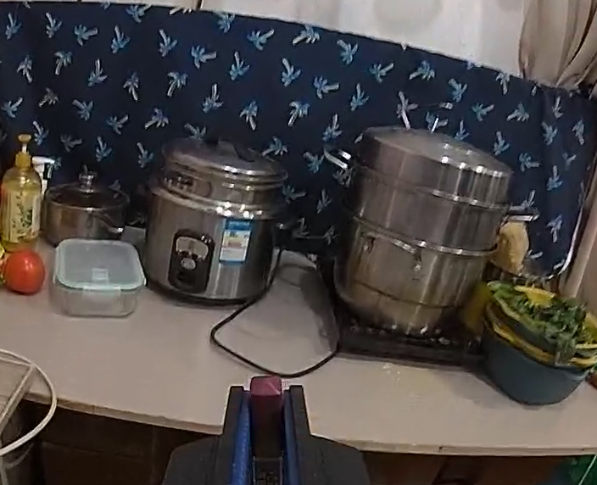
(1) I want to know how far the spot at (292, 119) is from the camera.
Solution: approx. 1100 mm
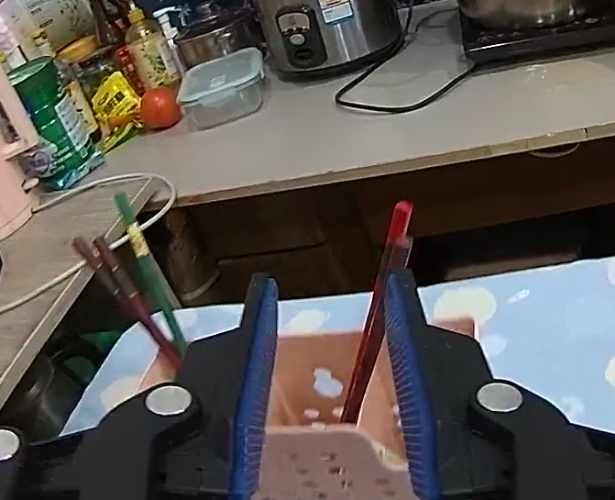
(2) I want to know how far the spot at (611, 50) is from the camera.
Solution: approx. 709 mm
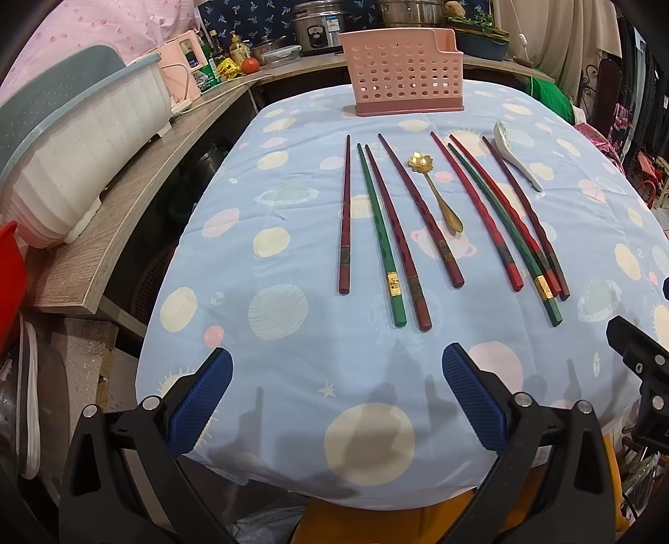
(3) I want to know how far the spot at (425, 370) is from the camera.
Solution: approx. 141 mm
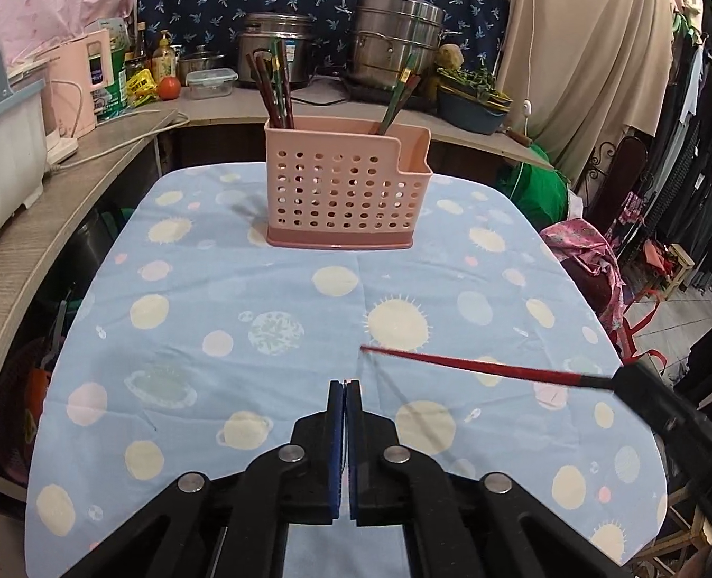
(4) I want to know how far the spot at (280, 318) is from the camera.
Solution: approx. 308 mm
